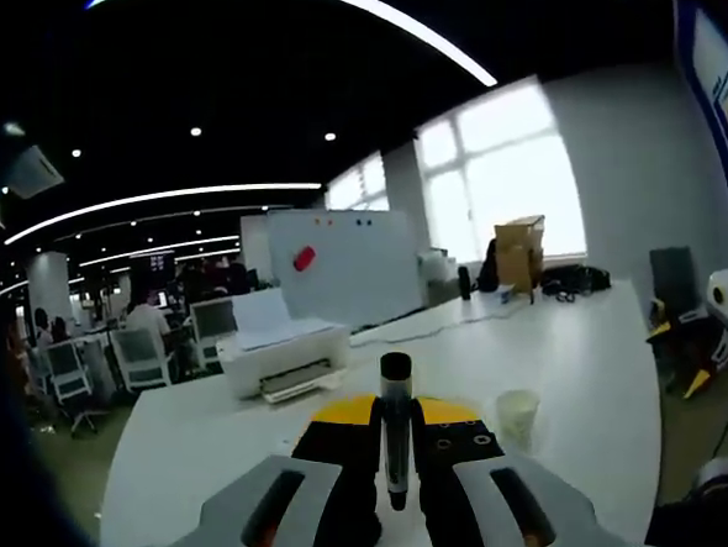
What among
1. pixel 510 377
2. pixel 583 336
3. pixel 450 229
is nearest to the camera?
pixel 510 377

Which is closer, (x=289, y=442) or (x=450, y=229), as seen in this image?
(x=289, y=442)

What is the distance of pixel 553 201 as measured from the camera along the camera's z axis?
1769 mm

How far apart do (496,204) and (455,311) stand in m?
1.514

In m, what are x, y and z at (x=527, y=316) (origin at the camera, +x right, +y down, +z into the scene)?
(0.706, 0.189, 0.960)

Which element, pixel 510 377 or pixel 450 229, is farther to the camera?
pixel 450 229

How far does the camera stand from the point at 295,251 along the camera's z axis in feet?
3.697

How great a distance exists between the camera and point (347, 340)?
2.706ft

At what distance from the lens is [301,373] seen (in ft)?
2.518

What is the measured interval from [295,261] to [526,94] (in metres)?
2.504

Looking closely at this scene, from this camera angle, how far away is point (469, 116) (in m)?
2.266

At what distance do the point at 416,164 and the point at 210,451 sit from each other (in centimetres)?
326.2

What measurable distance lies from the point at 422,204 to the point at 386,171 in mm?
814

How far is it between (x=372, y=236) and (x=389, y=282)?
268 millimetres

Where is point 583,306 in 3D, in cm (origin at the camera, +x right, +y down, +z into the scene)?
(97.4, 15.0, 85.3)

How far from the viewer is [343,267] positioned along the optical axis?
1269mm

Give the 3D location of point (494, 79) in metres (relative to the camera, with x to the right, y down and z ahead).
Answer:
(1.121, -1.780, 1.648)

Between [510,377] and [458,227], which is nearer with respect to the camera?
[510,377]

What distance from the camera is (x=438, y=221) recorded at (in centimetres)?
292.3

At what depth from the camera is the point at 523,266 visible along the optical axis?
135.6cm

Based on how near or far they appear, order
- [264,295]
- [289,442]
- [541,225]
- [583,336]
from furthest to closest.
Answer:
[541,225]
[264,295]
[583,336]
[289,442]

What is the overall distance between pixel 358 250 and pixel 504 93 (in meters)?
2.239

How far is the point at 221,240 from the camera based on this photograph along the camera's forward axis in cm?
507.9
